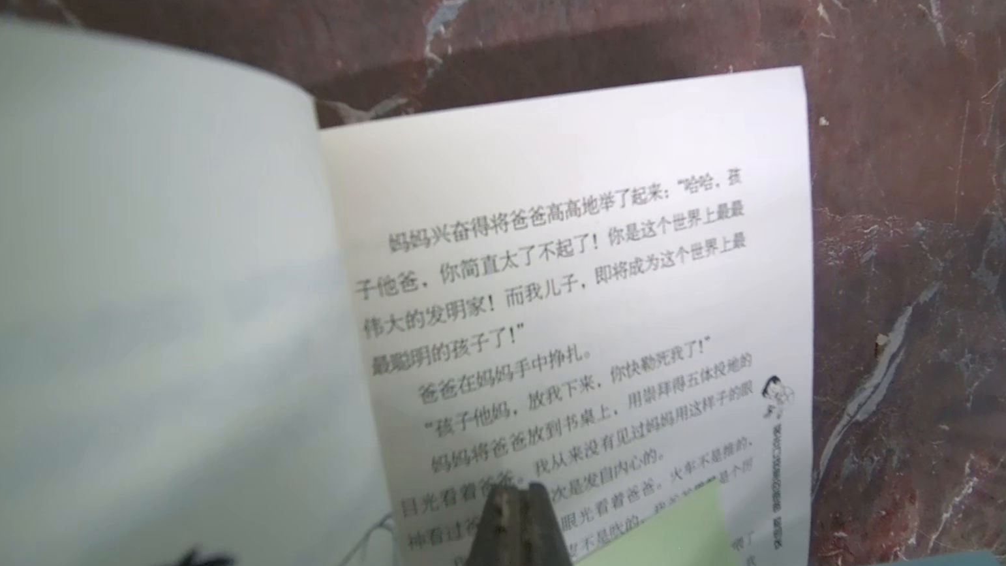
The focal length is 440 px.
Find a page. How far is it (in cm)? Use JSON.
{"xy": [579, 241], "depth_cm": 10.0}
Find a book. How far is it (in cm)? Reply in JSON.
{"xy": [400, 258], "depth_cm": 8.9}
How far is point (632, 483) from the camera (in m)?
0.11
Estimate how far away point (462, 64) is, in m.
0.12
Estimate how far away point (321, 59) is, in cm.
10.2
